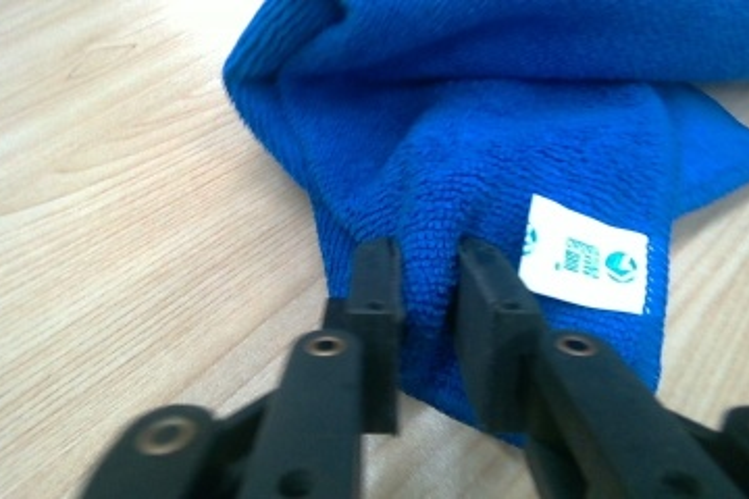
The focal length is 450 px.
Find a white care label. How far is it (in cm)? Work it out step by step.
Location: (583, 260)
Opposite edges: (526, 242), (645, 272)
Size in pixels = √((645 - 526)² + (272 - 242)²) = 123 px
True size ≈ 2.5 cm
Distance from the camera = focal length · true size / size in pixels = 450 · 2.5 / 123 = 9.1 cm
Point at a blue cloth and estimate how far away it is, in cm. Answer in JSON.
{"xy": [435, 109], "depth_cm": 11.9}
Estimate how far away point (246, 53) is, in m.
0.12
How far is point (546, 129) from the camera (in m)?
0.11
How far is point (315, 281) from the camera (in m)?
0.13
